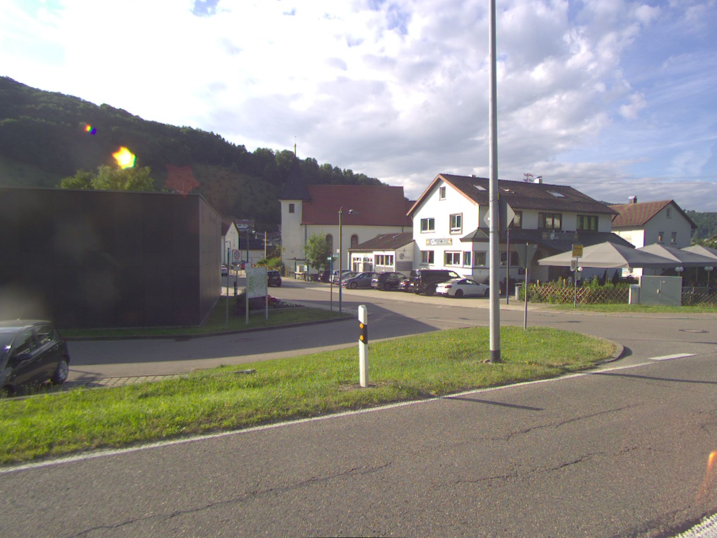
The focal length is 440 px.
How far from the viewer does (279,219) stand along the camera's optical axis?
230 ft

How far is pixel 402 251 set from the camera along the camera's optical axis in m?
44.9

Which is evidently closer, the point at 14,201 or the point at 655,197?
the point at 14,201

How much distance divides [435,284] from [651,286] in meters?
13.7

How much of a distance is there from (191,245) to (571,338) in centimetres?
1565

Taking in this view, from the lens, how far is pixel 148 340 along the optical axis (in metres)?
15.3

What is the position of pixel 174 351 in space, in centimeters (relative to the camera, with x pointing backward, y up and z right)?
(-1330, -240, -556)

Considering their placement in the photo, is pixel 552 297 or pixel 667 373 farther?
pixel 552 297

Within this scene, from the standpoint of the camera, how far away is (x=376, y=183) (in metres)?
72.6

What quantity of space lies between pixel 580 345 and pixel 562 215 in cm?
3453

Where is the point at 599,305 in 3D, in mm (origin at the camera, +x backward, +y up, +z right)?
(-22765, -1780, 12421)

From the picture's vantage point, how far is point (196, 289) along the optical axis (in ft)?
64.5

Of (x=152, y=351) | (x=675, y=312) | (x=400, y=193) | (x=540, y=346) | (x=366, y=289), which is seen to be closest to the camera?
(x=540, y=346)

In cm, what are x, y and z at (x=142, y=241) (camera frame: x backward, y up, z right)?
(-1908, 115, -935)

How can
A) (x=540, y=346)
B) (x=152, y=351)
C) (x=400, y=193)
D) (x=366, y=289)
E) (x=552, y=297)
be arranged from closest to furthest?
1. (x=540, y=346)
2. (x=152, y=351)
3. (x=552, y=297)
4. (x=366, y=289)
5. (x=400, y=193)

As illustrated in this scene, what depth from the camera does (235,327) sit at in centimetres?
1749

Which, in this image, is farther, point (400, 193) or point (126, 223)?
point (400, 193)

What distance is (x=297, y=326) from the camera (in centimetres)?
1746

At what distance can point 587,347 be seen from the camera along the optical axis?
903 centimetres

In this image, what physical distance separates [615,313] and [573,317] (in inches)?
150

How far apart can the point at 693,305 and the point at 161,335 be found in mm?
23284

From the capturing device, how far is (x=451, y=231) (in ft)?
129

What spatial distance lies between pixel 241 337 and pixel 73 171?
58333 millimetres
